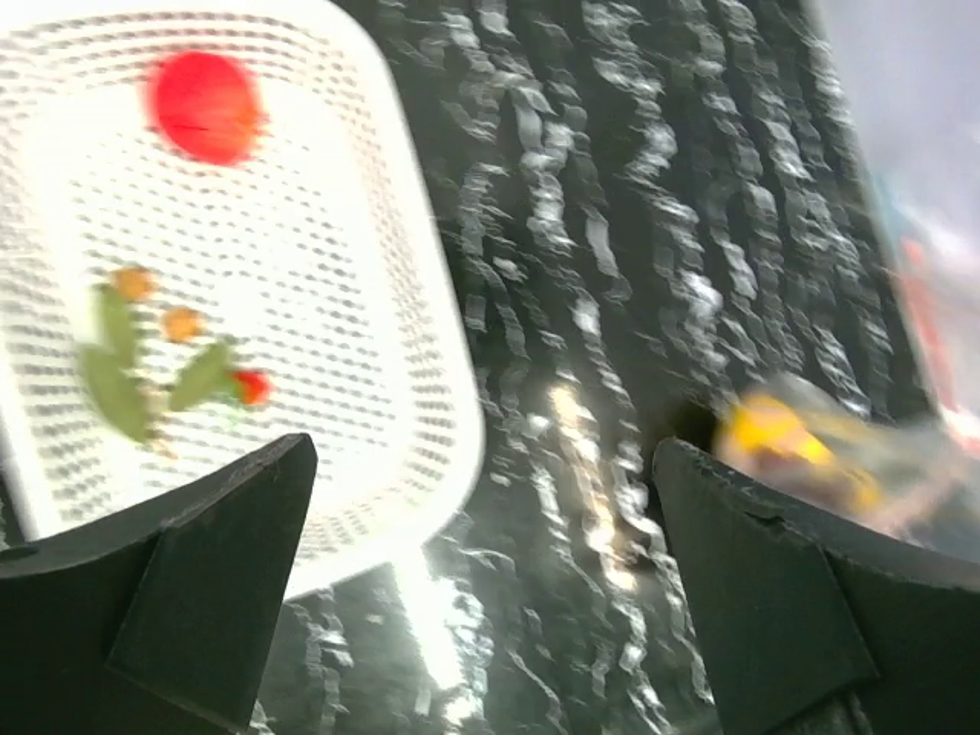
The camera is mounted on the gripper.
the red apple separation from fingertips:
32.8 centimeters.
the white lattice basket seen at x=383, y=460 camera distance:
43.6 centimeters.
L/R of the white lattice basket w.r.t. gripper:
Left.
